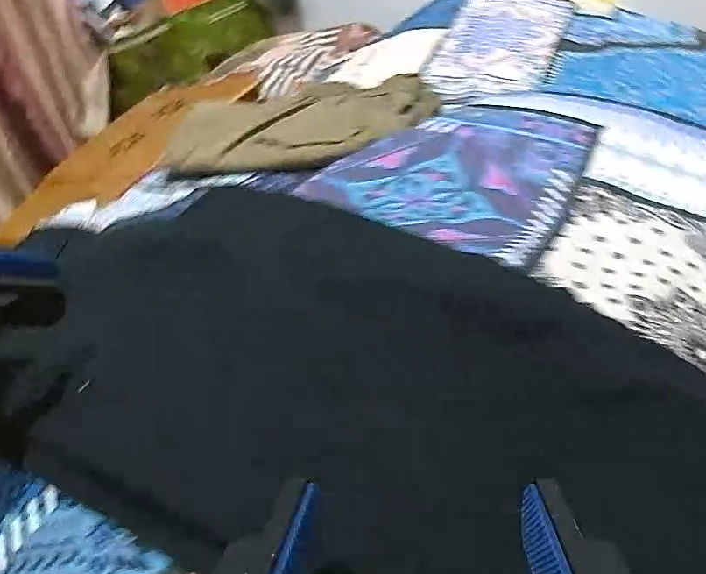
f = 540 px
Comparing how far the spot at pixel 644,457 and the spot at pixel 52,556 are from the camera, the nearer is the spot at pixel 52,556.
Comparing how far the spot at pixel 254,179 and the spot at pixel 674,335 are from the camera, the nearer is the spot at pixel 674,335.
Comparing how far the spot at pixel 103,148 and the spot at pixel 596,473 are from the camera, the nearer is the spot at pixel 596,473.
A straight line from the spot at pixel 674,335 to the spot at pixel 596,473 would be 13.2 cm long.
